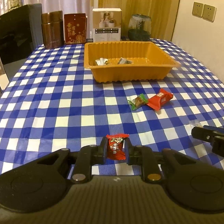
Operator: how far away is the green candy at (137, 101) from the camera in this shot
(Unit: centimeters) No need to be exact.
Robot: 29
Operator: how far away is the point at (96, 103) from the camera in this shot
(Unit: centimeters) No need to be exact.
Robot: 30
Operator: how far away is the orange tray at (128, 74) from the camera in this shot
(Unit: centimeters) No need to be exact.
Robot: 35
Operator: how far away is the point at (101, 131) from the camera in this shot
(Unit: centimeters) No need to be exact.
Robot: 25
Operator: how far away is the point at (203, 51) from the camera in this shot
(Unit: centimeters) No need to be exact.
Robot: 50
Operator: how far away is the red-wrapped candy at (116, 148) from the camera in this shot
(Unit: centimeters) No need to be exact.
Robot: 14
Operator: What's the depth of the point at (127, 76) in this frame (centimeters)? No need to be exact.
Robot: 35
